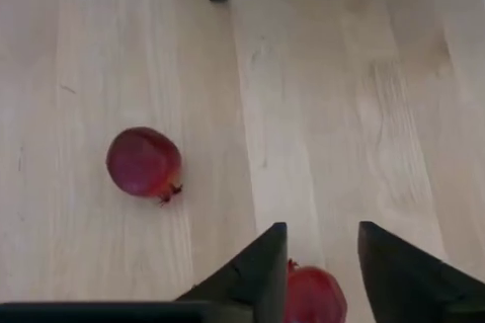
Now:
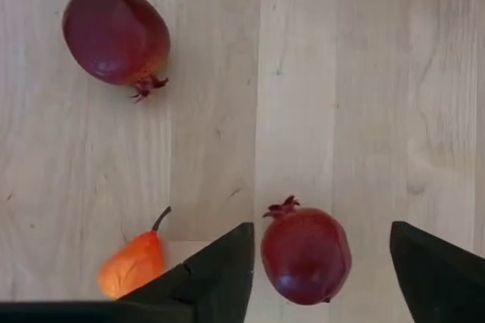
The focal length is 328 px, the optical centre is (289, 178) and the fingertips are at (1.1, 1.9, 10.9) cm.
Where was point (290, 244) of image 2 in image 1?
[295, 298]
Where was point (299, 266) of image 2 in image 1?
[305, 316]
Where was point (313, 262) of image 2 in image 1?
[315, 311]
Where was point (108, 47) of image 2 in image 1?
[139, 172]
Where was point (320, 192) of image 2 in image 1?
[313, 252]
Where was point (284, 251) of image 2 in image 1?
[292, 305]
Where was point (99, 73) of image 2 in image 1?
[133, 191]
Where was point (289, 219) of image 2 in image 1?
[291, 278]
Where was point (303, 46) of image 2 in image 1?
[280, 142]
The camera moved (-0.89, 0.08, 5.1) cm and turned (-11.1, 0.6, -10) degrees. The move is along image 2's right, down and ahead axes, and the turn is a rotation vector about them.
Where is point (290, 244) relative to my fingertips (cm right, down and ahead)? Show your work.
Match in image 1: (295, 298)
Lens distortion: small
Without the rotation = (295, 298) rotated by (11.1, -0.6, 10) degrees = (277, 229)
Shift in y = 229 - 244 = -15 px
Pixels from centre = 229 - 178 = 51 px
Depth = (focal length * move down - pixels from centre * move ahead) / shift = (328 * 0.08 - 51 * 5.1) / (-15) = (26.24 - 260.1) / (-15) = -233.86 / (-15) = 15.6 cm
Right of the camera = (x - centre x) * depth / focal length = (290 - 289) * 15.6 / 328 = 0.0 cm
Down from the camera = (y - centre y) * depth / focal length = (244 - 178) * 15.6 / 328 = 3.1 cm
Offset = (right, down, depth) - fingertips = (0.0, 3.1, 15.6) - (1.1, 1.9, 10.9) = (-1.1, 1.2, 4.7) cm
Between the fingers? no
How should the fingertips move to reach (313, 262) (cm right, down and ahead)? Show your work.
Match in image 1: (315, 311)
Lens distortion: small
Without the rotation = (315, 311) rotated by (11.1, -0.6, 10) degrees = (293, 244)
Shift in x = 293 - 313 = -20 px
Pixels from centre = 293 - 289 = 4 px
Depth = (focal length * move right - pixels from centre * move ahead) / shift = (328 * (-0.89) - 4 * 5.1) / (-20) = (-291.92 - 20.4) / (-20) = -312.32 / (-20) = 15.6 cm
Right of the camera = (x - centre x) * depth / focal length = (313 - 289) * 15.6 / 328 = 1.1 cm
Down from the camera = (y - centre y) * depth / focal length = (262 - 178) * 15.6 / 328 = 4.0 cm
Offset = (right, down, depth) - fingertips = (1.1, 4.0, 15.6) - (1.1, 1.9, 10.9) = (0.0, 2.1, 4.7) cm
Between the fingers? no
